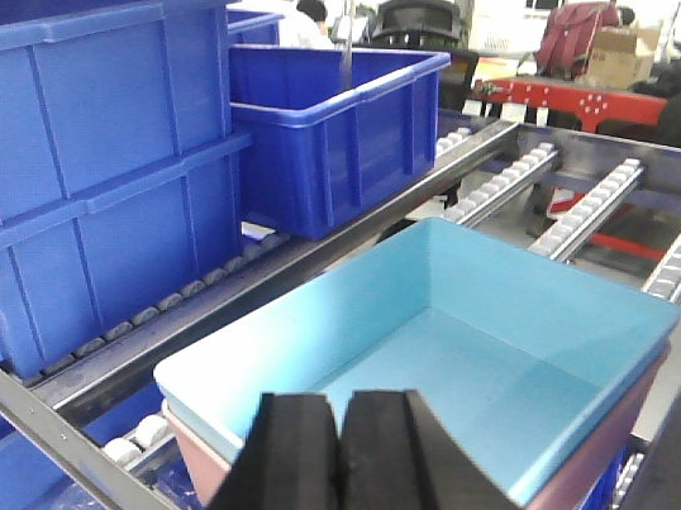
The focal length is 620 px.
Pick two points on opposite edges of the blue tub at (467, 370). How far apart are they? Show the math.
Physical size: about 35.9 cm
Edge pixels: (180, 350), (651, 384)
Size in pixels = sqrt((651 - 180)^2 + (384 - 350)^2) = 472 px
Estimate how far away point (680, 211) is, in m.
1.050
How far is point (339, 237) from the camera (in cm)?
85.8
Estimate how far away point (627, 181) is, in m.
1.012
